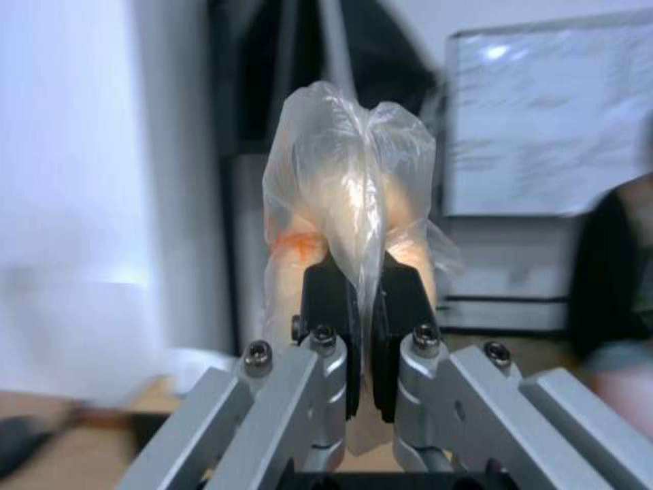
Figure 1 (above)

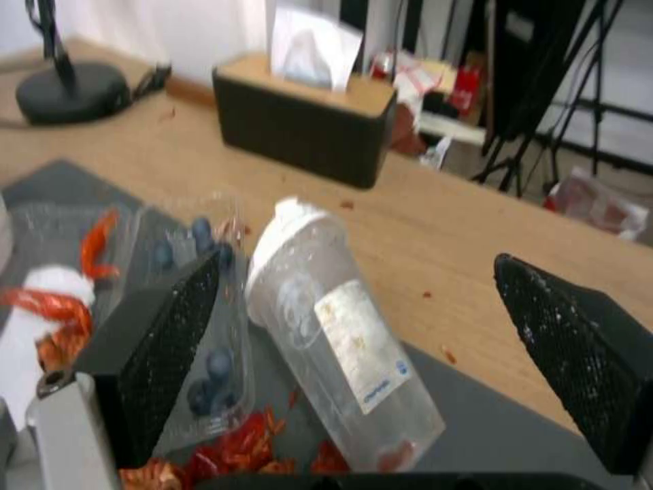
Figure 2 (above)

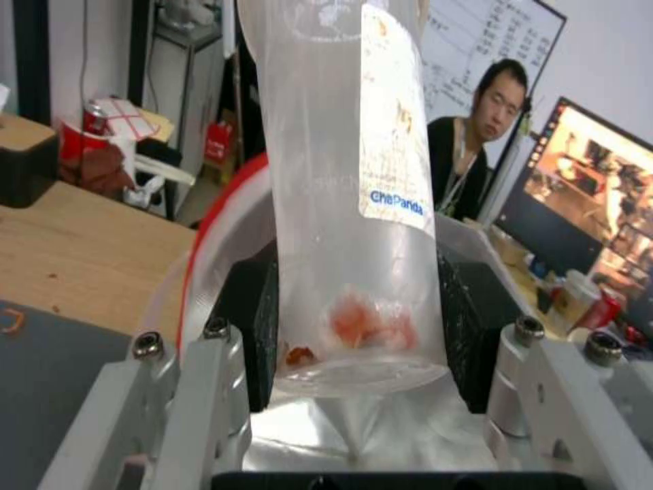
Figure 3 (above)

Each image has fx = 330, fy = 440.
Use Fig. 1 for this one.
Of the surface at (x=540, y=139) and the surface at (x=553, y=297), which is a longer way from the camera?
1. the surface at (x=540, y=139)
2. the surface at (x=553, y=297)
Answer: 2. the surface at (x=553, y=297)
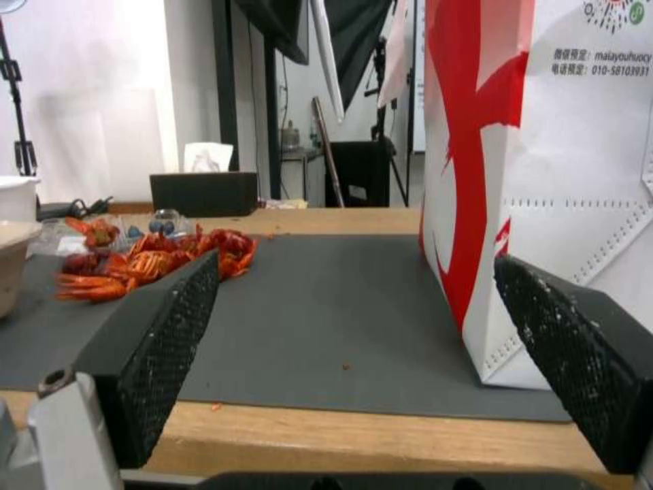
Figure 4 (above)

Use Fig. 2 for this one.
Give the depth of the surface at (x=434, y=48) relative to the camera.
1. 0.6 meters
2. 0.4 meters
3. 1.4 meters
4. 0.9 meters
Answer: 3. 1.4 meters
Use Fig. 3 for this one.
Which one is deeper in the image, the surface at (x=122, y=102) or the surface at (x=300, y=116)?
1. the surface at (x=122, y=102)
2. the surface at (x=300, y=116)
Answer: 1. the surface at (x=122, y=102)
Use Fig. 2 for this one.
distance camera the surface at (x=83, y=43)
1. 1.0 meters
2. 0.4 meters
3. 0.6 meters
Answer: 3. 0.6 meters
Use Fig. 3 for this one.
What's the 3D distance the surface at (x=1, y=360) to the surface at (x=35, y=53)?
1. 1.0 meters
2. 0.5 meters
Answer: 2. 0.5 meters
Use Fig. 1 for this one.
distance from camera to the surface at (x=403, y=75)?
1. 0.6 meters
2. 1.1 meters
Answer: 2. 1.1 meters
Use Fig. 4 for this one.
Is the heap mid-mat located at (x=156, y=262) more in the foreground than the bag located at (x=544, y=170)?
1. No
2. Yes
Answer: 1. No
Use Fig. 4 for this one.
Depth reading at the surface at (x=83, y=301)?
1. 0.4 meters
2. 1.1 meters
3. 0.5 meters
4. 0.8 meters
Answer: 1. 0.4 meters
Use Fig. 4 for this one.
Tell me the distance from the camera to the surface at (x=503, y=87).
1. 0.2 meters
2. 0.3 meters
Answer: 1. 0.2 meters
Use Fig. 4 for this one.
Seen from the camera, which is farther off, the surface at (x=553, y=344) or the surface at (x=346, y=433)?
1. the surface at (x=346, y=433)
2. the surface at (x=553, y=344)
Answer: 1. the surface at (x=346, y=433)
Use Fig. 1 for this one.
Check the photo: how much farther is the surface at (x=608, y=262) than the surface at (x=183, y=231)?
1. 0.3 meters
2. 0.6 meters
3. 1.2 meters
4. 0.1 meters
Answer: 2. 0.6 meters
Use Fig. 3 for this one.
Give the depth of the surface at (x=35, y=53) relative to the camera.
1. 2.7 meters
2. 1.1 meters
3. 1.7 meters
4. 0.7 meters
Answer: 4. 0.7 meters
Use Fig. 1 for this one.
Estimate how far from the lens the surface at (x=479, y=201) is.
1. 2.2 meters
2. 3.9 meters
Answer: 1. 2.2 meters
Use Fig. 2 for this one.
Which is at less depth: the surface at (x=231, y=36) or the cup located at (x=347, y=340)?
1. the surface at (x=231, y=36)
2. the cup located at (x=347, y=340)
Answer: 2. the cup located at (x=347, y=340)
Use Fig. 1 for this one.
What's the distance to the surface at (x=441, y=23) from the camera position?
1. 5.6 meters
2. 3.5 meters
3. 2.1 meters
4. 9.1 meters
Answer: 3. 2.1 meters
